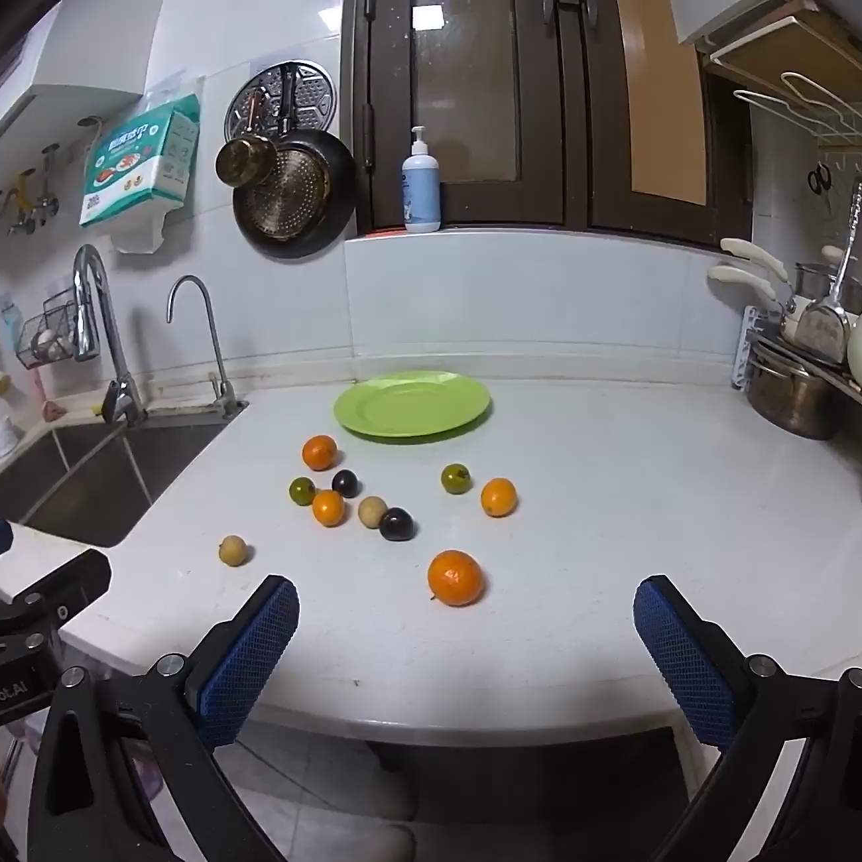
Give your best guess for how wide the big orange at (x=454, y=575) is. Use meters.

0.037 meters

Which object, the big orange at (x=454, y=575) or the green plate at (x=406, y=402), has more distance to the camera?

the green plate

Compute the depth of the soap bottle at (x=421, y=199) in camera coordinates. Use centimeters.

54.2 centimeters

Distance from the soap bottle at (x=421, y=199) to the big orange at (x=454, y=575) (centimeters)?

55.4 centimeters

